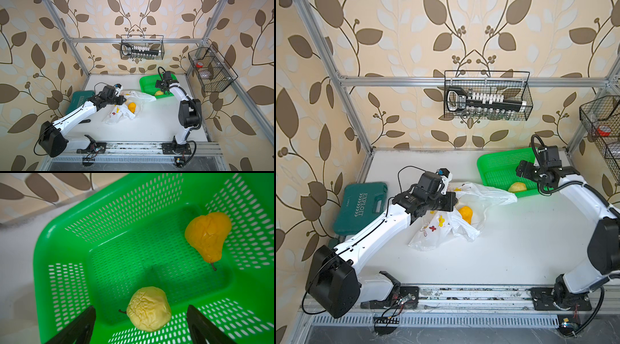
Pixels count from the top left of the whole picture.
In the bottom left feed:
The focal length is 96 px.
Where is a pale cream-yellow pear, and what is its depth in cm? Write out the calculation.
Location: (148, 309)
Edges: (131, 322), (166, 296)
Apparent span = √((166 − 131)² + (322 − 296)²) = 44 px
Physical span ≈ 7.1 cm
Depth = focal length × physical span ÷ apparent span = 96 × 7.1 ÷ 44 = 15.5 cm
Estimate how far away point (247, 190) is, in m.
0.137
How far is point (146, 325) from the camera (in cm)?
15.0
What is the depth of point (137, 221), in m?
0.235
